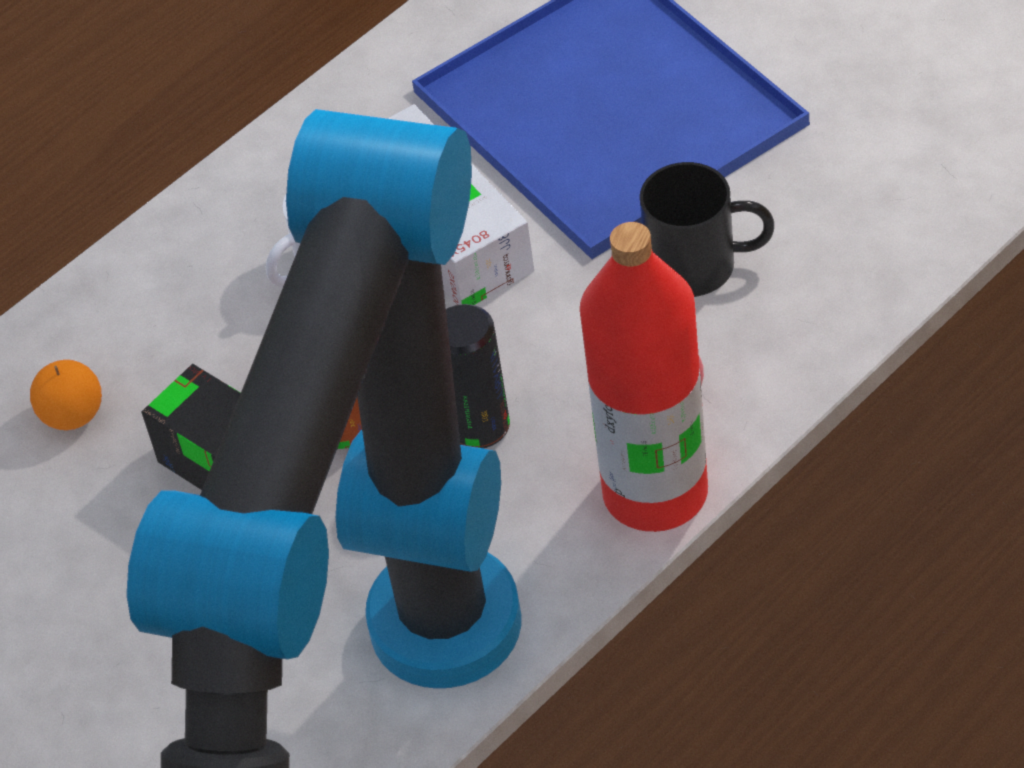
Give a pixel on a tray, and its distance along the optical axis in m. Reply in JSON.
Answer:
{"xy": [606, 106], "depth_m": 2.520}

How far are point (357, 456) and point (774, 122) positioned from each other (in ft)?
2.163

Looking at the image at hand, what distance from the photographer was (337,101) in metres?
2.564

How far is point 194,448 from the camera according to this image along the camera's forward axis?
2.231 metres

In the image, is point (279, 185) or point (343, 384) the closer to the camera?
point (343, 384)

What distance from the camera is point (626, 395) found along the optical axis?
207.7 centimetres

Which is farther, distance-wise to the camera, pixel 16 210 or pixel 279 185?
pixel 16 210

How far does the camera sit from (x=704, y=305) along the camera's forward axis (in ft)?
7.739

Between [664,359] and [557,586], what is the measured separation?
9.57 inches

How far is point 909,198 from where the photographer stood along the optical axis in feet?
7.919

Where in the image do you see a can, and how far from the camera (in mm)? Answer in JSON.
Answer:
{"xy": [477, 376], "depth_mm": 2207}

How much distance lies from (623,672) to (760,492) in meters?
1.000

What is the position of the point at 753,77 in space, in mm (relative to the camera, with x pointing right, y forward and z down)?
(225, 2520, -286)

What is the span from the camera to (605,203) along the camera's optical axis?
2.443 metres

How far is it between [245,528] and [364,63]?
988 millimetres

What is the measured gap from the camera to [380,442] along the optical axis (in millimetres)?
1958

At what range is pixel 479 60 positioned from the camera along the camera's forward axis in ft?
8.450

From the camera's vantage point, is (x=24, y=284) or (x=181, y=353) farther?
(x=24, y=284)

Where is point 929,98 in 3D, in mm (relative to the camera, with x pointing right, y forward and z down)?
(384, 2489, -263)
